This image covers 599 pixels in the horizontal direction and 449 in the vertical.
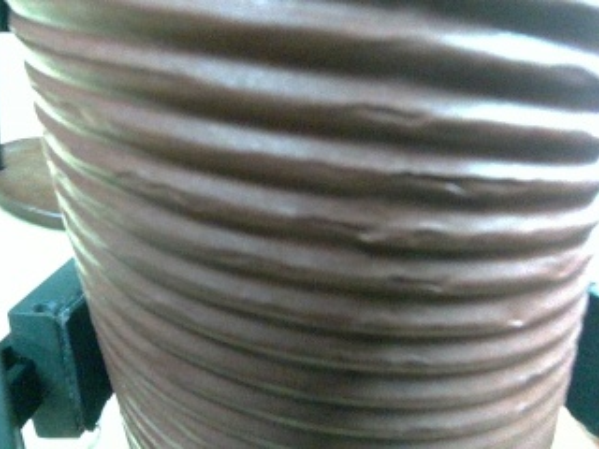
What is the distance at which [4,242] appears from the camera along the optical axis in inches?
8.75

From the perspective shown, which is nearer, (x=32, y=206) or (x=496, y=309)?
(x=496, y=309)

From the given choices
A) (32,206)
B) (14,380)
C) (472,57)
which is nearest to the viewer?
(472,57)

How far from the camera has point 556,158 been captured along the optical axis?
4.4cm

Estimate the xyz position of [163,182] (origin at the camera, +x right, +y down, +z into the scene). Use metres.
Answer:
(-0.014, -0.004, 0.043)

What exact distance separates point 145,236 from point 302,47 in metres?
0.03

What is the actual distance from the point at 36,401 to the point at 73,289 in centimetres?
1.9

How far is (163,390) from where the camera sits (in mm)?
54

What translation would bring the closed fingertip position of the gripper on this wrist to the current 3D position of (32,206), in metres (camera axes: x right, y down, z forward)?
(-0.166, -0.017, 0.126)

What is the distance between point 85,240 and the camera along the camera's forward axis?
0.171ft

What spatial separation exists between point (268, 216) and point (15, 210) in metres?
0.26

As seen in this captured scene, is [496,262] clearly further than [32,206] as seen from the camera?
No

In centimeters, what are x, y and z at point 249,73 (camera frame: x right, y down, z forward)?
(-0.5, -1.4, 3.8)

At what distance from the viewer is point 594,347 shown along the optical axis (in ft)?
0.24

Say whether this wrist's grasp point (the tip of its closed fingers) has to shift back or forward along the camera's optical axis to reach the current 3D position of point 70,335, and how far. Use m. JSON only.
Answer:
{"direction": "back", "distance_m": 0.049}

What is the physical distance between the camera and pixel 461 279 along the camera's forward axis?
0.148 ft

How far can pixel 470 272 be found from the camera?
0.04 meters

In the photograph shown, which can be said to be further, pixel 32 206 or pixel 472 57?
pixel 32 206

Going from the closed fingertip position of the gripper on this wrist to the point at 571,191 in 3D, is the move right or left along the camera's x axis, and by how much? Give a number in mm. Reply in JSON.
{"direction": "right", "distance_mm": 25}

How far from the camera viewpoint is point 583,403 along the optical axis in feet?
0.25

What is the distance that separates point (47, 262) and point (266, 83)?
23.2 centimetres

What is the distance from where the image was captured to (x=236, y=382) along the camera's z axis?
0.05 meters

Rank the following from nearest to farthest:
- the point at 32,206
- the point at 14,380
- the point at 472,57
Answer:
the point at 472,57
the point at 14,380
the point at 32,206

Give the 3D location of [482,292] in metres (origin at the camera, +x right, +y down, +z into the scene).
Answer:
(0.020, 0.008, 0.046)

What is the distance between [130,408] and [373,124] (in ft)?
0.18

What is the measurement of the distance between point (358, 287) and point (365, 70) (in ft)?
0.07

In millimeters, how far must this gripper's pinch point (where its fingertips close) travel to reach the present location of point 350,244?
71
